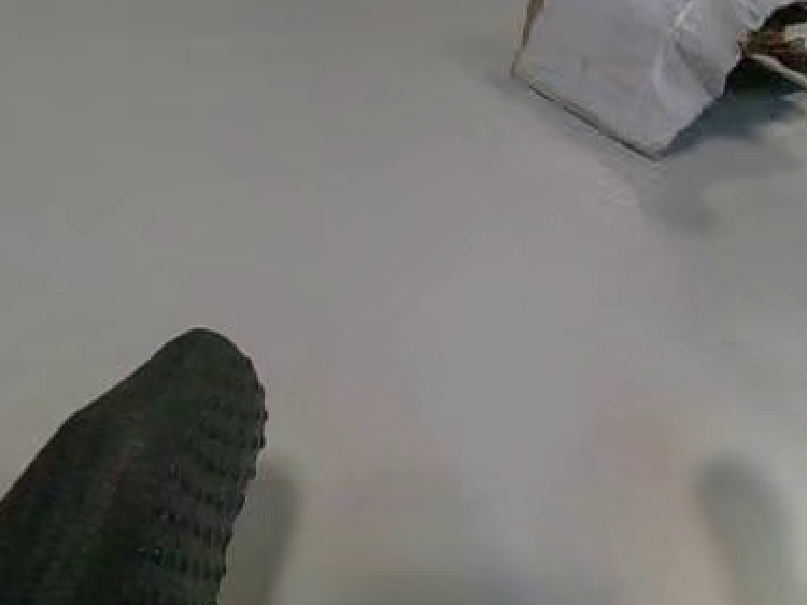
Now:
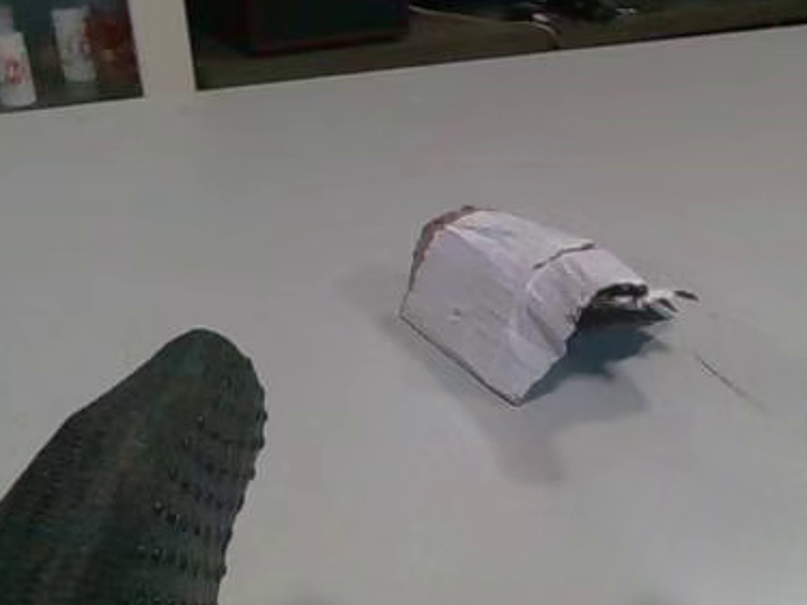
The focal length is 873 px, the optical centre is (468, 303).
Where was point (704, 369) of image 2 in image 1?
out of view
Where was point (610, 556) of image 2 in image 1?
[786, 303]
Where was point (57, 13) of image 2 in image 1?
out of view
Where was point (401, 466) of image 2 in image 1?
[535, 211]
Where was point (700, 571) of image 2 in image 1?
out of view
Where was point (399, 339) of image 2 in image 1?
[513, 96]
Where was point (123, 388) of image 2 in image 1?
on the gripper
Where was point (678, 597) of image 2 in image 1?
out of view
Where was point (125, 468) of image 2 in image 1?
on the gripper
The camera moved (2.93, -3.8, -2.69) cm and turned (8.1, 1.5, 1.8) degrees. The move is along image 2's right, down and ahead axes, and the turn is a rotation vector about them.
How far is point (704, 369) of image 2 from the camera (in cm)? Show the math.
Same point in image 1: out of view, so can't triangulate
Depth by eye ≈ 28.9 cm
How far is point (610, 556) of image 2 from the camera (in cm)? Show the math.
Same point in image 1: (786, 303)
Lens distortion: small
Corrected for the turn = (786, 303) rotated by (-8.1, -1.5, -1.8) degrees = (765, 417)
Shift in x = 765 - 610 = 155 px
Pixels from centre = 765 - 468 = 297 px
Depth = (focal length · move right - pixels from centre · move ahead) / shift = (873 · 2.93 - 297 · (-2.69)) / 155 = (2557.89 - (-798.93)) / 155 = 3356.82 / 155 = 21.7 cm
